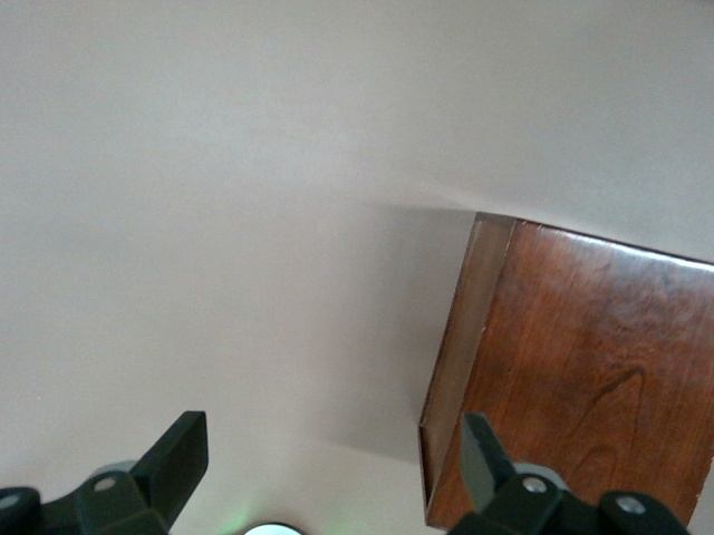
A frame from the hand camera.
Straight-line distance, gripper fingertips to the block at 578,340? 34.7 cm.
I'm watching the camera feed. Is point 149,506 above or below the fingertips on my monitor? Below.
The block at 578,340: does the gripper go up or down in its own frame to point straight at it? Down.
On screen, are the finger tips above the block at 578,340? No.
